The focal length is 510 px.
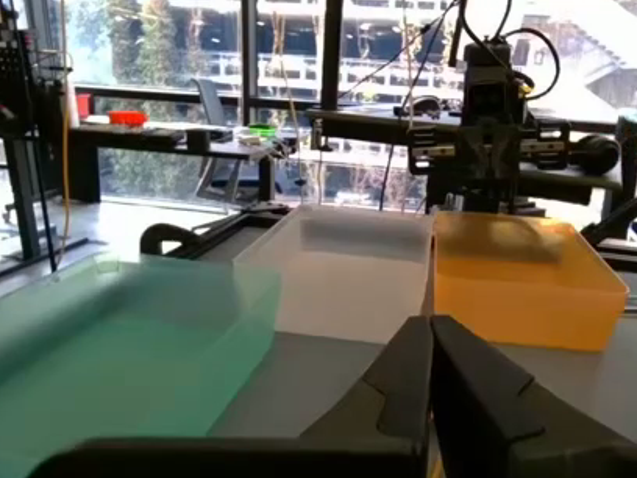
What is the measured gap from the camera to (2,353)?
16.05 inches

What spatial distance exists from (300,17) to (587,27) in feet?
5.809

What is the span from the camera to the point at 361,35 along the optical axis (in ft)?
10.014

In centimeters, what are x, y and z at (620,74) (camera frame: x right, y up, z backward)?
(185.7, 101.8, -291.3)

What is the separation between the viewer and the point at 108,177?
12.595 feet

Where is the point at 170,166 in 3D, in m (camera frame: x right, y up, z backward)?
(-1.008, 0.501, -3.655)

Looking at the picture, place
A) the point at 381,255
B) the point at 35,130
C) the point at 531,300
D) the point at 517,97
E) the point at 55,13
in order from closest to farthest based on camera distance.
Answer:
1. the point at 531,300
2. the point at 517,97
3. the point at 381,255
4. the point at 35,130
5. the point at 55,13

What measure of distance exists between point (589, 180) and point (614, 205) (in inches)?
2.99

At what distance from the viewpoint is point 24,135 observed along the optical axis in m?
2.195

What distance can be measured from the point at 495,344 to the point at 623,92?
3166 mm

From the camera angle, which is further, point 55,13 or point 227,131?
point 55,13

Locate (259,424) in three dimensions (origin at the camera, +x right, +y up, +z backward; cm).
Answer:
(-4.1, -13.4, -37.1)

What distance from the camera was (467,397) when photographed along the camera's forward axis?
0.235ft

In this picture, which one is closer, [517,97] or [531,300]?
[531,300]

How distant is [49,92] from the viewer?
2.192 m

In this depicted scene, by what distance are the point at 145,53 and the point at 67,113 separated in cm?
149.0

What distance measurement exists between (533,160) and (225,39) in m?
3.189

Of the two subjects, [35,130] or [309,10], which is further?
[309,10]

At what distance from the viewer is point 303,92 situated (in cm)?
337.6

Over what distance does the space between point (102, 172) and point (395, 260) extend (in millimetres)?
3592

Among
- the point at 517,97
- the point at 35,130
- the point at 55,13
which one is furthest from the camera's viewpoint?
the point at 55,13

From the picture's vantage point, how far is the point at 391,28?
298.9 centimetres

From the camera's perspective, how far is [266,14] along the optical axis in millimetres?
3291
